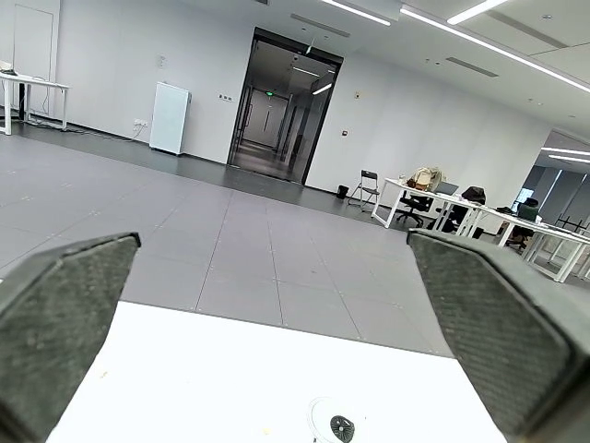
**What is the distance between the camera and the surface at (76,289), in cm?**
6.9cm

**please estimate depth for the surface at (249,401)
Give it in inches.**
12.0in

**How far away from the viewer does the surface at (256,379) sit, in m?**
0.331m

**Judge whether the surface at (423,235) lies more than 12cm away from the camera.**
nope

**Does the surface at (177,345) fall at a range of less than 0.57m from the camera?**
yep

